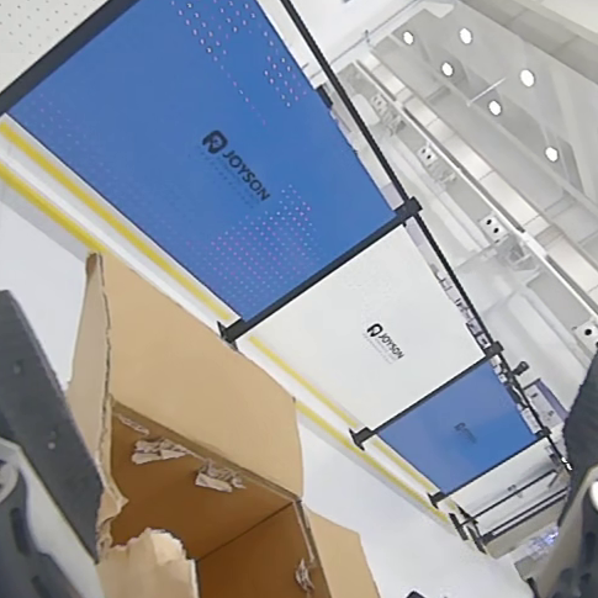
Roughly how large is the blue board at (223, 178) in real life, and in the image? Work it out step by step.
Physical span ≈ 139.9 cm
Edge pixels: (111, 25), (301, 283)
Span in pixels = √((301 − 111)² + (283 − 25)²) = 320 px
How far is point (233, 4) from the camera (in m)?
2.017
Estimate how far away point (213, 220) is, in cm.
255.8
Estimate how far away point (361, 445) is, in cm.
392.3
